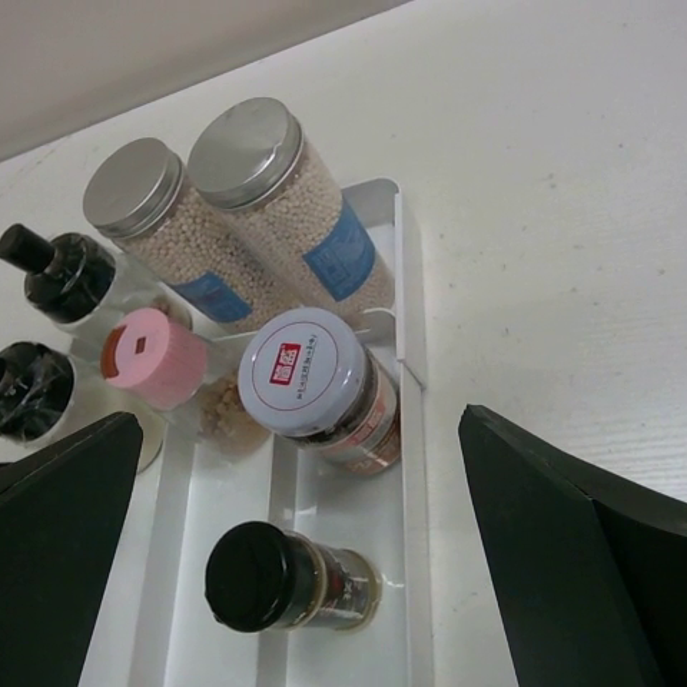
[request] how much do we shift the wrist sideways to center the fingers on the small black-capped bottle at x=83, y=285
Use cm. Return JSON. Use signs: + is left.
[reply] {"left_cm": 14}
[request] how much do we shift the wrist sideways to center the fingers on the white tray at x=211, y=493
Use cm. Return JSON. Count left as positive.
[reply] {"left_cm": 6}
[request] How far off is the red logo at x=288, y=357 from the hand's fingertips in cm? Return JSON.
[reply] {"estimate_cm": 12}
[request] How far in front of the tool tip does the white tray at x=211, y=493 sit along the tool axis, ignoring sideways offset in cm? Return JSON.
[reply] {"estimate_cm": 8}
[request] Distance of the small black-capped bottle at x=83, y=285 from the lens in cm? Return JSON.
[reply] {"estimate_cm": 35}
